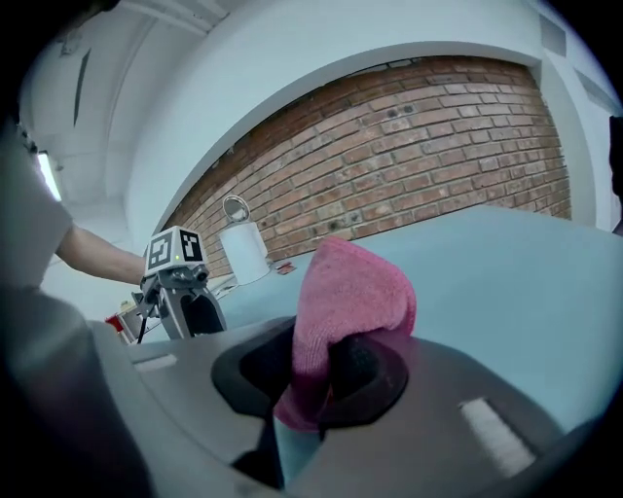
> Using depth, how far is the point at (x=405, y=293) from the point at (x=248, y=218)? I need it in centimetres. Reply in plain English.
The Euclidean distance from the point at (x=405, y=293) to the point at (x=248, y=218) measures 61.6 cm.
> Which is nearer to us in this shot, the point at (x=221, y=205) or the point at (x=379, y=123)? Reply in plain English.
Depth-wise, of the point at (x=221, y=205) and the point at (x=379, y=123), the nearer is the point at (x=379, y=123).
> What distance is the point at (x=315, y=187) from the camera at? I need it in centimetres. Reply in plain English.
From the viewpoint of this photo, the point at (x=315, y=187) is 58.0 cm away.
